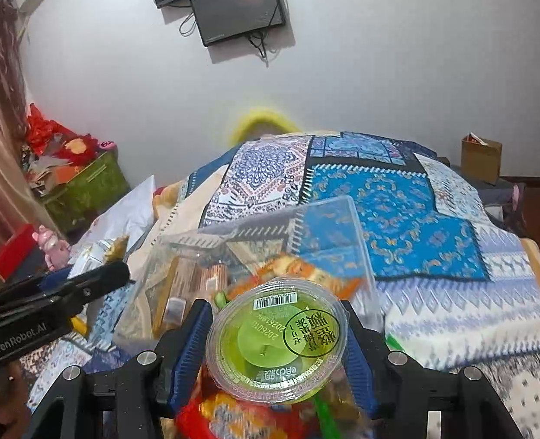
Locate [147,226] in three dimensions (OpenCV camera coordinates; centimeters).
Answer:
(-40.8, 1.8, 83.0)

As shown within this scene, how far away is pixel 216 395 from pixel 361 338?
13.6 centimetres

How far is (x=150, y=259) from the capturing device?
0.415 metres

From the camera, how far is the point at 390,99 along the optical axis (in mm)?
1112

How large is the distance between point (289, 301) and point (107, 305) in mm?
435

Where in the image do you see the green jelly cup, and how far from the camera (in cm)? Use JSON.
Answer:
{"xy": [277, 344], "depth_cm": 9.3}

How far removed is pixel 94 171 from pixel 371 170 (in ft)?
5.023

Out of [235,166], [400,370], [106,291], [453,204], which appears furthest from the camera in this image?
[235,166]

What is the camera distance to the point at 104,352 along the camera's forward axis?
28.4 centimetres

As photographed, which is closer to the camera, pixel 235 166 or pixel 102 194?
pixel 235 166

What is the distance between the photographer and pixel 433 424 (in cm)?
13.4

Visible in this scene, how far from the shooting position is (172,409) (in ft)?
0.187

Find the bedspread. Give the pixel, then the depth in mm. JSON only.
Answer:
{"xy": [407, 223], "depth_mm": 318}

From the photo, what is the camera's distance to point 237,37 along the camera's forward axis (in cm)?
100.8

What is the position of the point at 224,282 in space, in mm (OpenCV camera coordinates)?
(-55, 75, 314)

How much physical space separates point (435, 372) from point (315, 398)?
12.6 cm

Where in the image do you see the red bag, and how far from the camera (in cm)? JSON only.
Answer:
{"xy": [243, 435], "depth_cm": 13.0}

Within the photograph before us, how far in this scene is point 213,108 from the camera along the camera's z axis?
4.248 ft

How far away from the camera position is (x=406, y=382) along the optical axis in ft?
0.191

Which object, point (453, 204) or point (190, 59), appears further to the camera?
point (190, 59)

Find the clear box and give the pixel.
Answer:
[320,227]
